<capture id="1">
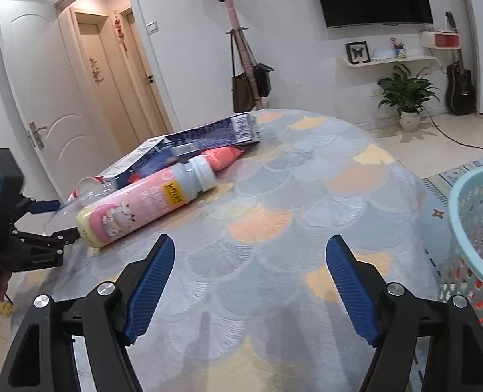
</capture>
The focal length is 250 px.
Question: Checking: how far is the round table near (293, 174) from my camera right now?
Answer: 26.5 cm

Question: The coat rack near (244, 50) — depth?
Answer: 135.8 cm

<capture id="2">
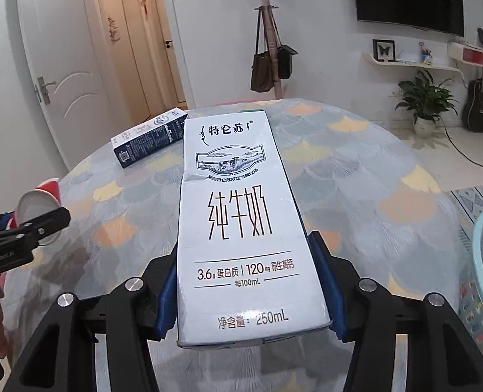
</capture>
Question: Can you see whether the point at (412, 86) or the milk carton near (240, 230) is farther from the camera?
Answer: the point at (412, 86)

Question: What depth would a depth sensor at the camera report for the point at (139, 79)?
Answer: 296.8 cm

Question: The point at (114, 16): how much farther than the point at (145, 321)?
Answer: 209.8 cm

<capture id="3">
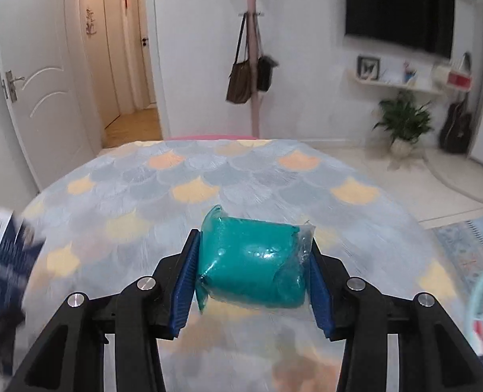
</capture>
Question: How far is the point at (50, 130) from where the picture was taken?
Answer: 134.3 cm

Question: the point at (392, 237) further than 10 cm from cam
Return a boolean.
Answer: true

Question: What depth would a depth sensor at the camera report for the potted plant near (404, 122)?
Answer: 150.4 cm

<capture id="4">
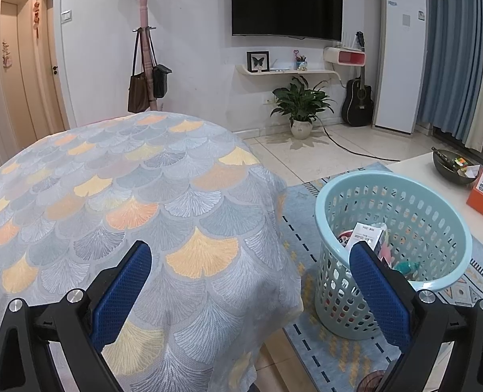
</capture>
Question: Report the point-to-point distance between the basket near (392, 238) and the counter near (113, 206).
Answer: 50.1 cm

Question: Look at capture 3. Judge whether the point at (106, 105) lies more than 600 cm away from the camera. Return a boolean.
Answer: false

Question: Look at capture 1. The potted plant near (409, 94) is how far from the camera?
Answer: 145.2 cm

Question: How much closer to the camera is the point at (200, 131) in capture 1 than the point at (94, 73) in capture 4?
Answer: 107.6 cm

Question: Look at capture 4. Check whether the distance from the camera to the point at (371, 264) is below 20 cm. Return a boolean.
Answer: true

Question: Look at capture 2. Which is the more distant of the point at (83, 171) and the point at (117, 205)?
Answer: the point at (83, 171)

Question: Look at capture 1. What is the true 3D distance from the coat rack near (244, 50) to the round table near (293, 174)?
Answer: 140.5 cm

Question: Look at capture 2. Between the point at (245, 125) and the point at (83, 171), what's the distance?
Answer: 37.9 cm

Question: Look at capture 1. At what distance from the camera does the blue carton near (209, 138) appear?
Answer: 32.8 cm

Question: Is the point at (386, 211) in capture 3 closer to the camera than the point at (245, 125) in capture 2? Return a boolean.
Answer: false

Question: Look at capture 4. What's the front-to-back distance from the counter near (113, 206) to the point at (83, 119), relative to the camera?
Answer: 131.9 cm

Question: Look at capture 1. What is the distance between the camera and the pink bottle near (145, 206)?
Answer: 24.9 cm

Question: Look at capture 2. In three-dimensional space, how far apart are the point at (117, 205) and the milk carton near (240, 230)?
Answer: 23.5 cm

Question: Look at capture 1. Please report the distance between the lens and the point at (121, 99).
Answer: 300.7 cm

